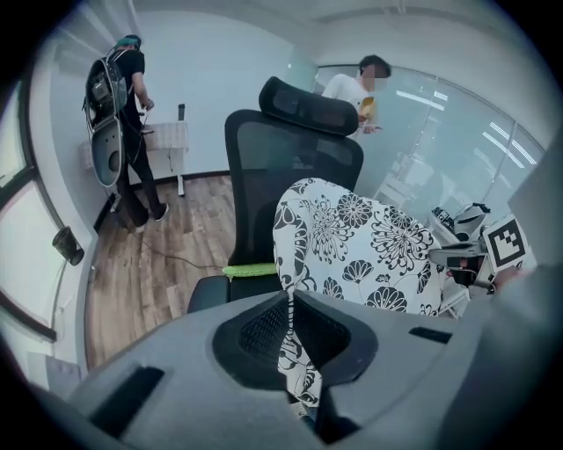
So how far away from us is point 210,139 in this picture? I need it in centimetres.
It's roughly 158 centimetres from the lens.
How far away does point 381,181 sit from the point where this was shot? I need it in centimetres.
Looks like 155 centimetres.
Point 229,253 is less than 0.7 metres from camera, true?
no
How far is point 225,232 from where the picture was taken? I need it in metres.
Point 225,232 sits about 1.19 metres away.
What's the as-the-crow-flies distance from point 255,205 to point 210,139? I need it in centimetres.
Around 194 centimetres.
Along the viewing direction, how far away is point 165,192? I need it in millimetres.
The depth is 1455 millimetres.
